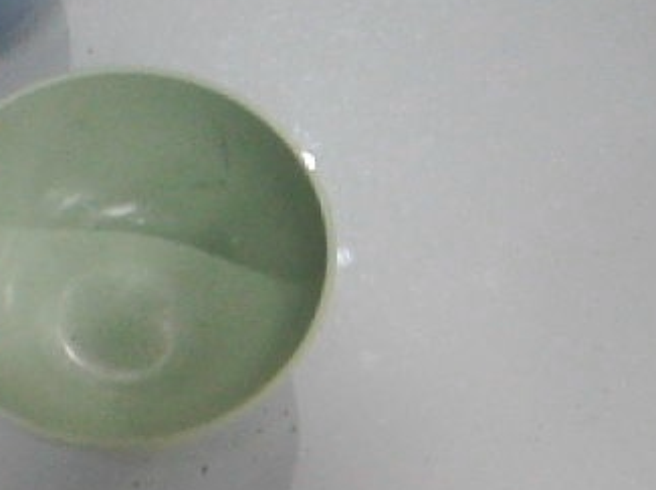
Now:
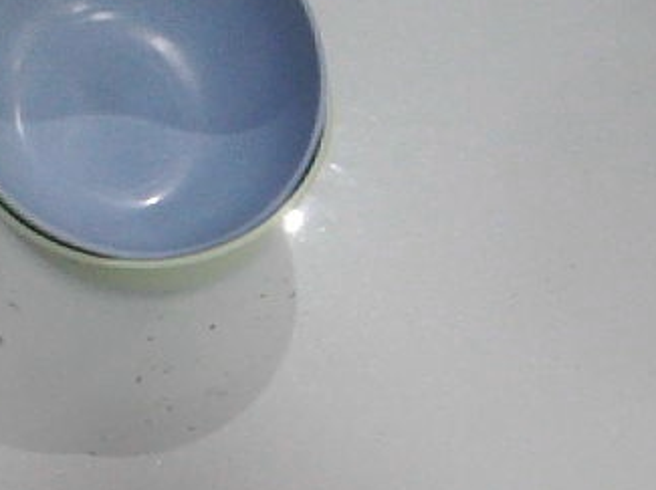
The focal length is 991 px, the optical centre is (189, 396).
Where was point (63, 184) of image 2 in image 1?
[36, 315]
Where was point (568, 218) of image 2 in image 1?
[601, 331]
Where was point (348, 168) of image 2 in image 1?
[355, 274]
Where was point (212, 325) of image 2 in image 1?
[205, 465]
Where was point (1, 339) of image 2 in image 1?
out of view
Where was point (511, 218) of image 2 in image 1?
[538, 332]
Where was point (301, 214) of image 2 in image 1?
hidden
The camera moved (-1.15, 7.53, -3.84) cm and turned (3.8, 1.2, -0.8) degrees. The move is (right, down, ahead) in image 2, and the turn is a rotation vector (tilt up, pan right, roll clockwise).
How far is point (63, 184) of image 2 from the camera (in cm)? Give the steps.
Same point in image 1: (36, 315)
Lens distortion: small
Corrected for the turn = (36, 315) rotated by (-3.8, -1.2, 0.8) degrees = (16, 378)
Shift in y = 378 - 184 = 194 px
Pixels from centre = 378 - 396 = -18 px
Depth = (focal length × move down - pixels from centre × move ahead) / shift = (991 × 7.53 - (-18) × (-3.84)) / 194 = (7462.23 - 69.12) / 194 = 7393.11 / 194 = 38.1 cm
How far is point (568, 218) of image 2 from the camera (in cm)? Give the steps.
Same point in image 1: (601, 331)
Lens distortion: small
Corrected for the turn = (601, 331) rotated by (-3.8, -1.2, 0.8) degrees = (576, 403)
Shift in y = 403 - 218 = 185 px
Pixels from centre = 403 - 396 = 7 px
Depth = (focal length × move down - pixels from centre × move ahead) / shift = (991 × 7.53 - 7 × (-3.84)) / 185 = (7462.23 - (-26.88)) / 185 = 7489.11 / 185 = 40.5 cm
